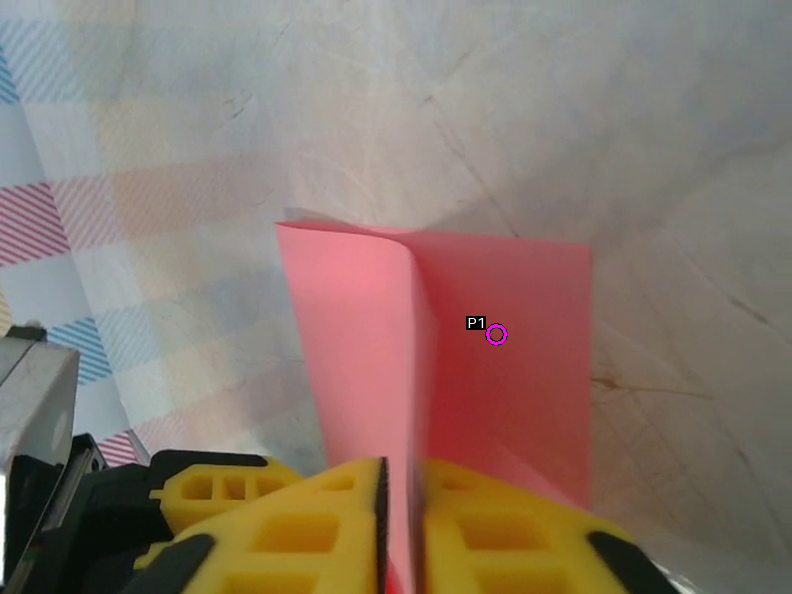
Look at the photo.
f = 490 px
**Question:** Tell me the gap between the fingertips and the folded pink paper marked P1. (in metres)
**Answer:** Roughly 0.034 m

